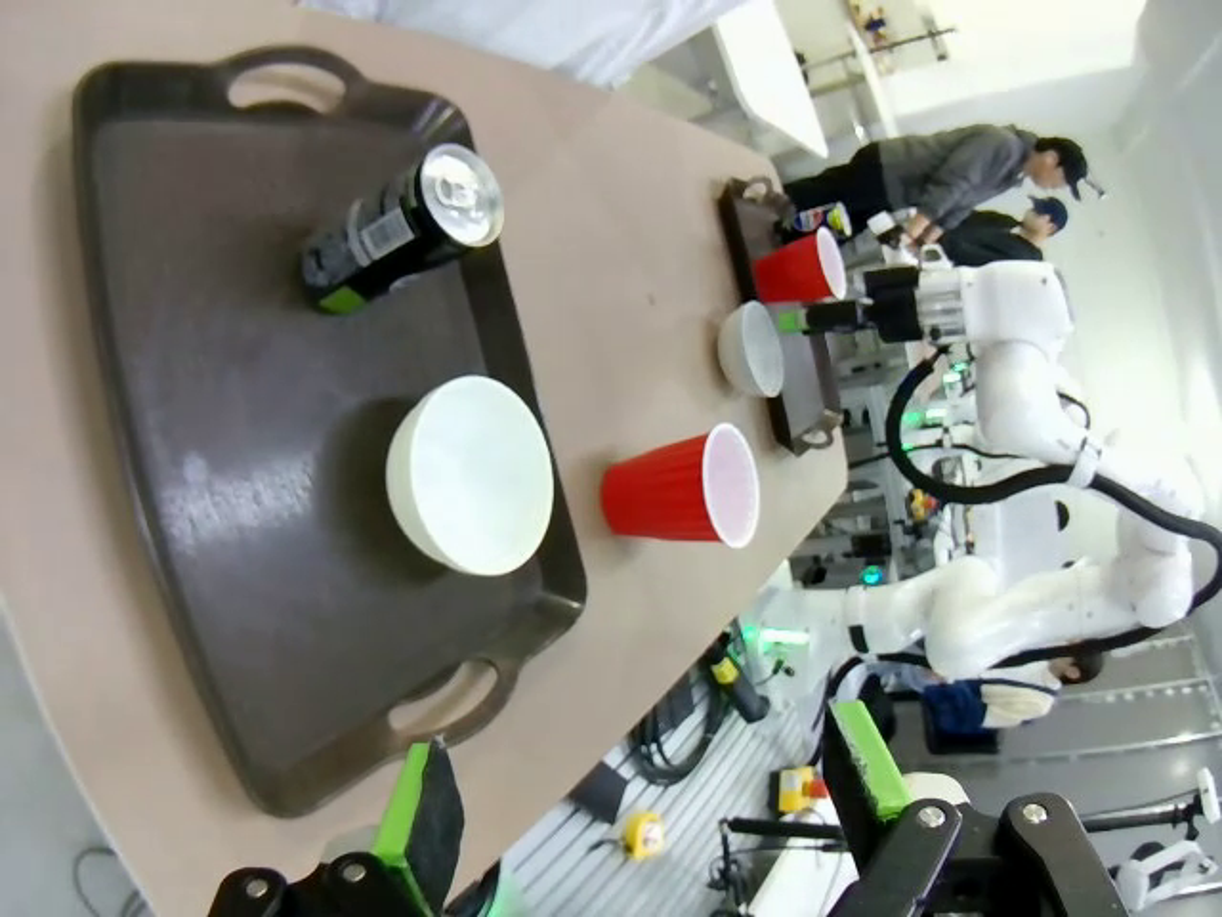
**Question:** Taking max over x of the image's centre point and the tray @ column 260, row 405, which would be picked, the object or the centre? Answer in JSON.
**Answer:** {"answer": "the centre"}

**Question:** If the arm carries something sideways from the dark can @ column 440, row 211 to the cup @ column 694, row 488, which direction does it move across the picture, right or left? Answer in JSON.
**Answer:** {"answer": "right"}

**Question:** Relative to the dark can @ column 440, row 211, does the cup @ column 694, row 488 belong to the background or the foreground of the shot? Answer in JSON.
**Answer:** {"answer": "the background"}

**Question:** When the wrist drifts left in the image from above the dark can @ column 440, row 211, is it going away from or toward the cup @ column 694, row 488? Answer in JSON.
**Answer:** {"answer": "away from"}

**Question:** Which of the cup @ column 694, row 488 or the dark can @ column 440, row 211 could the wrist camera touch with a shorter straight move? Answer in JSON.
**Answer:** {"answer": "the dark can"}

